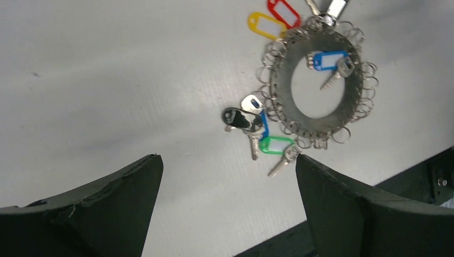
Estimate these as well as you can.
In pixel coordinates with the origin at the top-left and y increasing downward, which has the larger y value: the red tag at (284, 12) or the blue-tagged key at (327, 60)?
The blue-tagged key.
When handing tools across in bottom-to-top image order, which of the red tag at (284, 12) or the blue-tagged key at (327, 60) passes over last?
The red tag.
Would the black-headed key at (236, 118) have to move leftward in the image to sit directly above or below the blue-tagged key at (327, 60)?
No.
